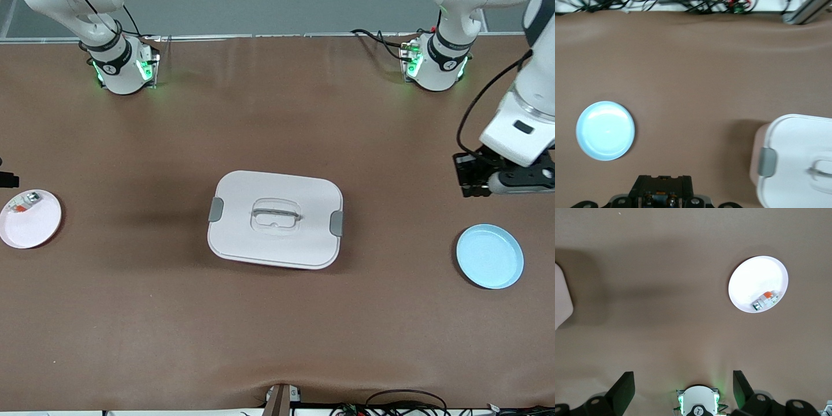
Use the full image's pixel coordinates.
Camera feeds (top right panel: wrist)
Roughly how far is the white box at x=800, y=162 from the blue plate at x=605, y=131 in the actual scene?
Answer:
0.541 meters.
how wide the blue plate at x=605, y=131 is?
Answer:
0.190 meters.
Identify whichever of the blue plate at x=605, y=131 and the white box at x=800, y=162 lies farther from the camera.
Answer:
The blue plate.
